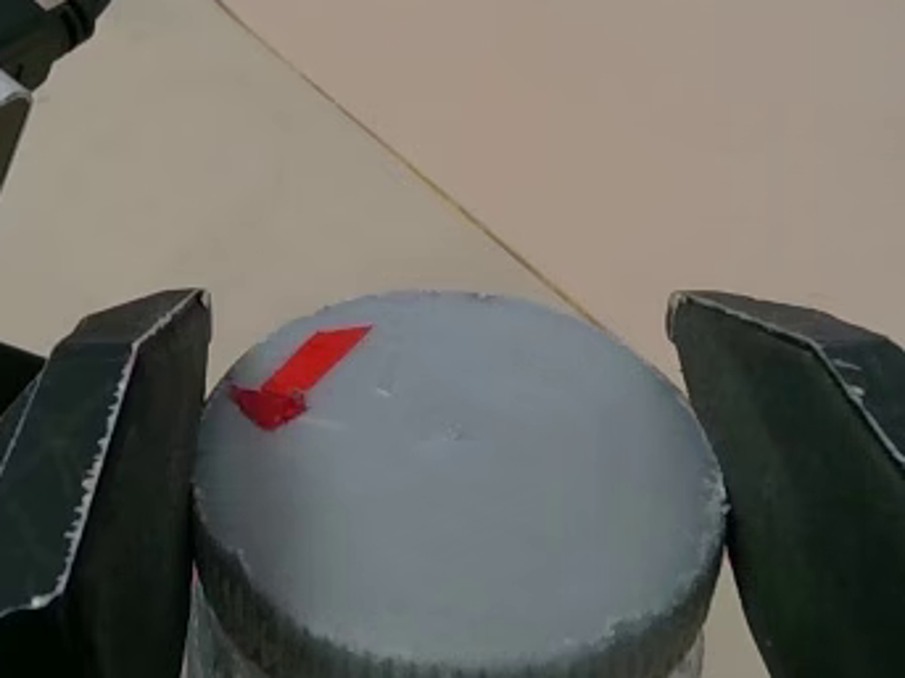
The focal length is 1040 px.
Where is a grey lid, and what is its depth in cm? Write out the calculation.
Position in the image: (468, 552)
Edge pixels: (196, 519), (721, 519)
Span in the image = 721 - 196 = 525 px
Actual span ≈ 4.2 cm
Distance from the camera = focal length × actual span / span in the image = 1040 × 4.2 / 525 = 8.3 cm
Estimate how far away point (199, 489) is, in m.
0.086
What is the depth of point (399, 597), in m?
0.076
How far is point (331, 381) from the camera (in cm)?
9.7
